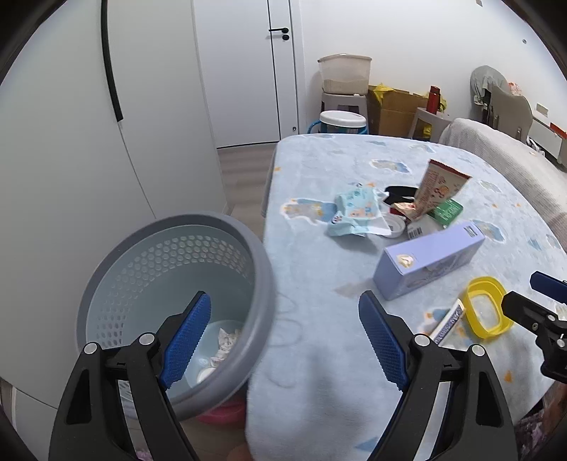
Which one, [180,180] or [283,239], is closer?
[283,239]

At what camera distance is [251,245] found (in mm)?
220

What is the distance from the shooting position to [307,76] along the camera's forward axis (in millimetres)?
1327

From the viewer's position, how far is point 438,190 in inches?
6.95

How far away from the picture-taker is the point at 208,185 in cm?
82.9

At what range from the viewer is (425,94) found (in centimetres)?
125.9

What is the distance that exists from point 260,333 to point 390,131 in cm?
161.2

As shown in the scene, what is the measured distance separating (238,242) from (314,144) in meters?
0.35

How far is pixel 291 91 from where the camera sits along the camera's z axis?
1428 mm

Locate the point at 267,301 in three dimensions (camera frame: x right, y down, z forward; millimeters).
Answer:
(-15, 49, 177)

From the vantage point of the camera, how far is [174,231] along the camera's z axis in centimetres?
29.3

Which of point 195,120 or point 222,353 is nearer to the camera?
point 222,353

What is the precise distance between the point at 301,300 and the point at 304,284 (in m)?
0.02

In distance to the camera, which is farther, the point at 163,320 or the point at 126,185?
the point at 126,185

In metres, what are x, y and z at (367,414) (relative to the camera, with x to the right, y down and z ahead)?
(0.062, 0.129, 0.117)

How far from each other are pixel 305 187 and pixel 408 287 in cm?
22.3

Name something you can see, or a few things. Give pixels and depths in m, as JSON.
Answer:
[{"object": "grey basket", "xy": [170, 294], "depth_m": 0.343}]

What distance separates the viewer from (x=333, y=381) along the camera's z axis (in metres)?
0.14
